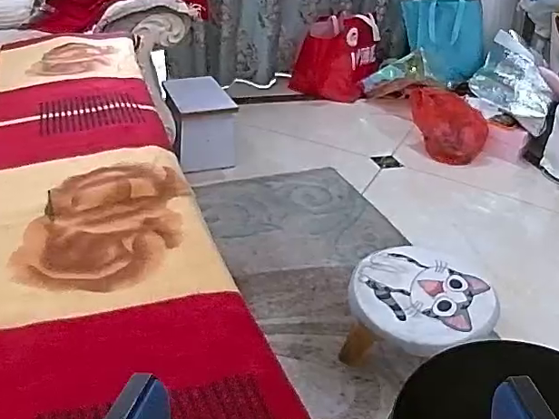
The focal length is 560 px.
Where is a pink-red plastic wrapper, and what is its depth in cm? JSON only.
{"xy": [456, 132], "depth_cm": 180.1}
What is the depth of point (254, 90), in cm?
219.2
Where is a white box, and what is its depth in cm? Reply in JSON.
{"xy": [203, 112], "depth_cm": 147.3}
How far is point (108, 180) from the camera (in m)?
0.513
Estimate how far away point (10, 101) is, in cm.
67.0
